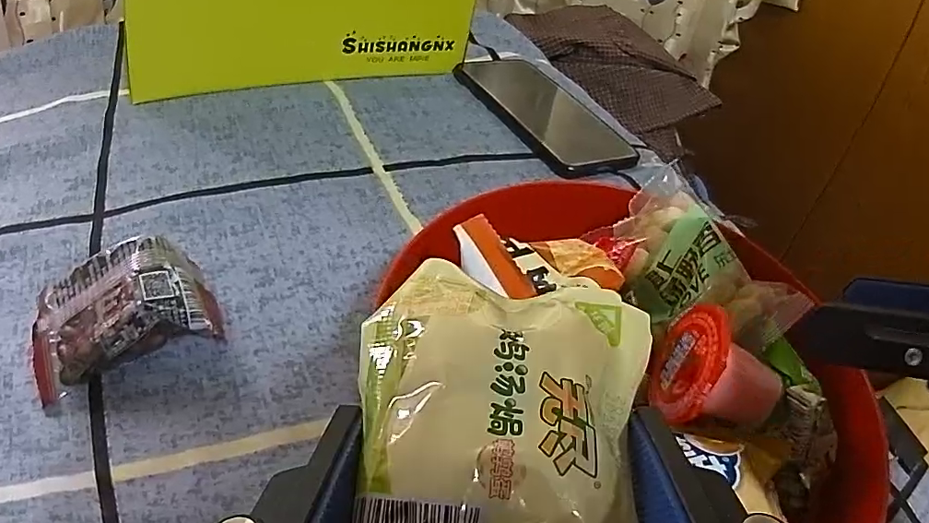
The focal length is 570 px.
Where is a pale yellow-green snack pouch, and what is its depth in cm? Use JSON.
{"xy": [493, 478], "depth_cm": 9.7}
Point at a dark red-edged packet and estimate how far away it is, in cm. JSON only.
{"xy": [139, 294], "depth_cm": 20.1}
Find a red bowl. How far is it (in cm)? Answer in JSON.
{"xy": [846, 519], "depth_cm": 18.1}
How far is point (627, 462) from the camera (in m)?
0.11
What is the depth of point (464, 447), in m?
0.10
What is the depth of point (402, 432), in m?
0.10
